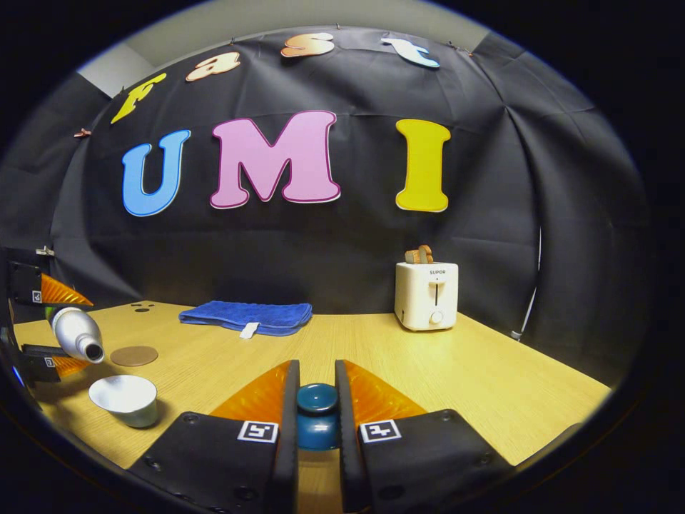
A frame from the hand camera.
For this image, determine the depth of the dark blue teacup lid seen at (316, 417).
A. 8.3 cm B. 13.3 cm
A
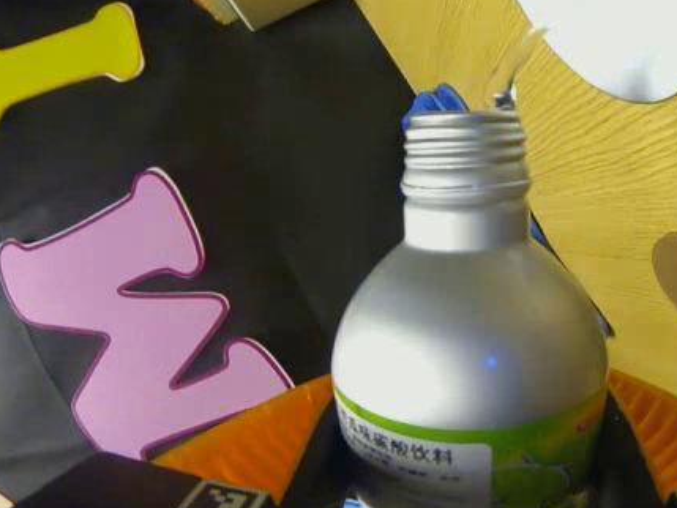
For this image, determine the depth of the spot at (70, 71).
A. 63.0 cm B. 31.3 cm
A
